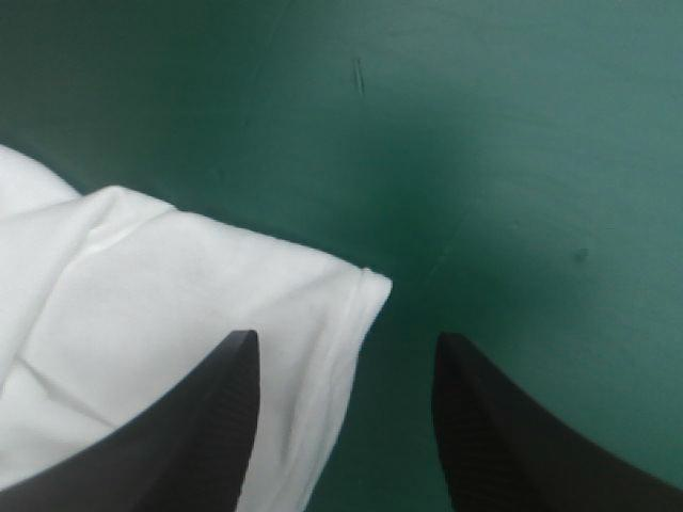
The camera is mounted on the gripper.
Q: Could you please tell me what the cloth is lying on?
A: A flat, dark green surface
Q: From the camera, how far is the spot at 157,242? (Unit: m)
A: About 0.144 m
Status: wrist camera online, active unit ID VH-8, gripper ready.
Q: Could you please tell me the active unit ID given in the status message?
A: The active unit ID is VH-8.
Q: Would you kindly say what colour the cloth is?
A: The cloth is white.
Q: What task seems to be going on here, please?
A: The gripper seems to be reaching for the corner of a piece of fabric, perhaps to grasp or fold it.
